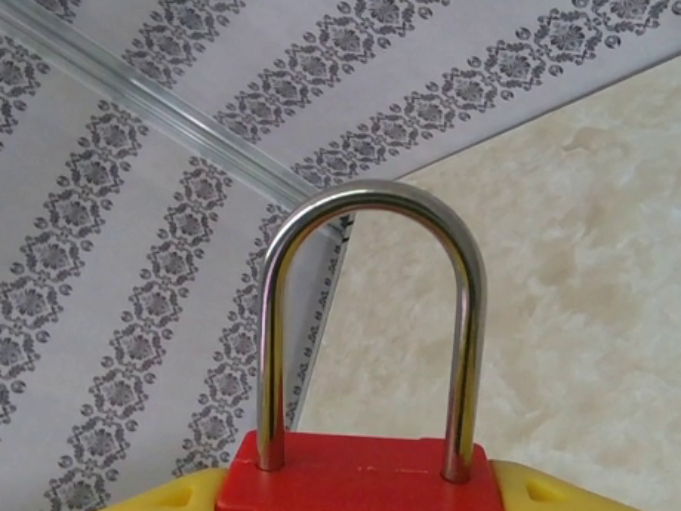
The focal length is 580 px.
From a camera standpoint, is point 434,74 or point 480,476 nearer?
point 480,476

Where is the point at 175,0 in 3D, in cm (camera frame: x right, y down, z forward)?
(-18.0, -27.7, 64.2)

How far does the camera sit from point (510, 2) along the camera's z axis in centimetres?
54.6

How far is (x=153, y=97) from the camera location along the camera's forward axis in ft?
2.547

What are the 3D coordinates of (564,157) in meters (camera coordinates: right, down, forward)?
(0.225, -0.098, 0.588)

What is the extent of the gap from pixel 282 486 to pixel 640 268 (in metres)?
0.460

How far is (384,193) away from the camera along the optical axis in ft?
0.238

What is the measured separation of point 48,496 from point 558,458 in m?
0.530

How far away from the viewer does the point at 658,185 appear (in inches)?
19.24

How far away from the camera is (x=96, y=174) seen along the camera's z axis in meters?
0.729

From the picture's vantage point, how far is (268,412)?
0.081 m

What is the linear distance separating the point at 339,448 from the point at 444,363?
0.513 metres

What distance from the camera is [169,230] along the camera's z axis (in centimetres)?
77.5

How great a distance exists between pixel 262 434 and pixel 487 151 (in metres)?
0.656

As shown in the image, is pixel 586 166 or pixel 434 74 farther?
pixel 434 74

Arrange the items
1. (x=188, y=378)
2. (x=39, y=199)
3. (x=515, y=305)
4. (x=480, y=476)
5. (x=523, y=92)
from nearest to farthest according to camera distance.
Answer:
(x=480, y=476) < (x=515, y=305) < (x=523, y=92) < (x=39, y=199) < (x=188, y=378)

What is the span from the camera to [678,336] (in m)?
0.415

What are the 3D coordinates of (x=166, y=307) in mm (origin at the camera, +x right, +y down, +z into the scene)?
(-225, 67, 750)

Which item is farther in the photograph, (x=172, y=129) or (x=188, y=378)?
(x=172, y=129)

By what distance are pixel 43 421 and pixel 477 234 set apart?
0.521 metres

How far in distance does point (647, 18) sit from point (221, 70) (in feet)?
1.524

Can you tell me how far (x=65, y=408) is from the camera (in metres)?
0.649

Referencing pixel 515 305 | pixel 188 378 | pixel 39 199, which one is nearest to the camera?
pixel 515 305
